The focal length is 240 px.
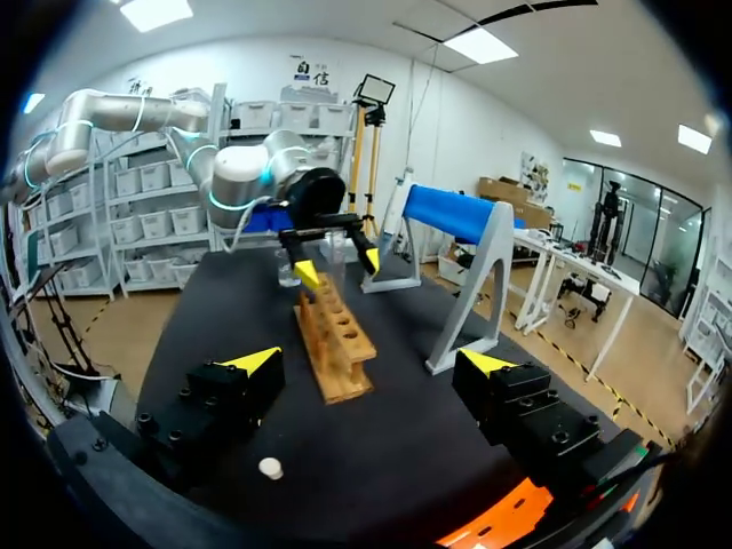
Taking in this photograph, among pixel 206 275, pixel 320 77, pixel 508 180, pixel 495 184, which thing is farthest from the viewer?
pixel 508 180

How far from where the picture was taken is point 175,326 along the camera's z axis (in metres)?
0.36

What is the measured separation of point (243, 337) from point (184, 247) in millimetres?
2091

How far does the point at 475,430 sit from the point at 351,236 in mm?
345

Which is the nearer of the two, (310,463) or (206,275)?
(310,463)

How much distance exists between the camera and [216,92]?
1209mm

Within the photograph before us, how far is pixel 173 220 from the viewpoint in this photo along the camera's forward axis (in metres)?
1.49

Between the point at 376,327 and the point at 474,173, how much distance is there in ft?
11.12

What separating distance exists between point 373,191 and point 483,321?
6.314 ft

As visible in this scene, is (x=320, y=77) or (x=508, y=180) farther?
(x=508, y=180)

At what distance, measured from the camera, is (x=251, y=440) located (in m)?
0.21

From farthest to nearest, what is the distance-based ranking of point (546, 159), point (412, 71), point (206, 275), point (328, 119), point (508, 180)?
point (546, 159) → point (508, 180) → point (412, 71) → point (328, 119) → point (206, 275)

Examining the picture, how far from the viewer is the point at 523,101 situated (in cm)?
252.9

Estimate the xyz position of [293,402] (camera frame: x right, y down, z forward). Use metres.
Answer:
(-0.107, 0.185, 0.283)

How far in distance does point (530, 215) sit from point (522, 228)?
1068 mm

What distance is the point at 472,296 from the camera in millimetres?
314

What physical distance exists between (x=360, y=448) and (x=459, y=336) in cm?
29.9

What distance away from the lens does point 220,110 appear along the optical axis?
4.250 feet

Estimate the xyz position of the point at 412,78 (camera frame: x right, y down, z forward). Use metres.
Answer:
(0.500, -2.291, 2.236)

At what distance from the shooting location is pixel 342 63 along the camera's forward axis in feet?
6.23

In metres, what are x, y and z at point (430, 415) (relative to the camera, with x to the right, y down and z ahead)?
(0.081, 0.203, 0.277)

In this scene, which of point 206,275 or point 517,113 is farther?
point 517,113

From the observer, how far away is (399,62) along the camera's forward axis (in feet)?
6.87
